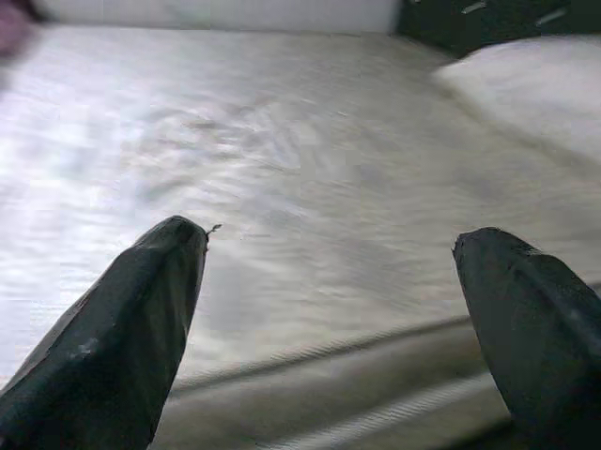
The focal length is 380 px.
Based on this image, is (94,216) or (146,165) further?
(146,165)

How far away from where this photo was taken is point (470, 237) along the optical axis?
0.098m

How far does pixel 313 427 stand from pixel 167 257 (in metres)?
0.290

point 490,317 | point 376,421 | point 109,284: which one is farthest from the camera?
point 376,421

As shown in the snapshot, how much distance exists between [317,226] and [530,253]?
360mm

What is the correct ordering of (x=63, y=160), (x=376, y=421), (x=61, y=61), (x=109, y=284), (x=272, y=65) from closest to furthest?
(x=109, y=284), (x=376, y=421), (x=63, y=160), (x=61, y=61), (x=272, y=65)

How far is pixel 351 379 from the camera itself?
0.311 metres

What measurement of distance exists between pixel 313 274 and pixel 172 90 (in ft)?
1.904

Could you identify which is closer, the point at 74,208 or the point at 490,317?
the point at 490,317

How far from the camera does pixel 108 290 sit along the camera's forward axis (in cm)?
6.3

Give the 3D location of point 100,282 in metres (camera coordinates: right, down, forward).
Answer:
(-0.035, 0.011, 0.066)

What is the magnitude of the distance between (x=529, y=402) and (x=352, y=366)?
0.252m

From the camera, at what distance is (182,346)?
85 mm

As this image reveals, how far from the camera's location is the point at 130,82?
78.9 cm

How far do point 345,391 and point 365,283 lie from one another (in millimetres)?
102

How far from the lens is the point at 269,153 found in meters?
0.577

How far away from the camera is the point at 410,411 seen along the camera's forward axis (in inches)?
13.80

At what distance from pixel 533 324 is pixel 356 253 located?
0.337 m

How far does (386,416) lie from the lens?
1.116 ft

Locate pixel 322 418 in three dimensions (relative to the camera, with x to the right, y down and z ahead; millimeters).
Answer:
(17, 161, 311)

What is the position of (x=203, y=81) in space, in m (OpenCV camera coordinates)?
(-0.215, -0.308, 0.836)

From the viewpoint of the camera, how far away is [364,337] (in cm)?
32.0

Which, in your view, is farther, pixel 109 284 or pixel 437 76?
pixel 437 76
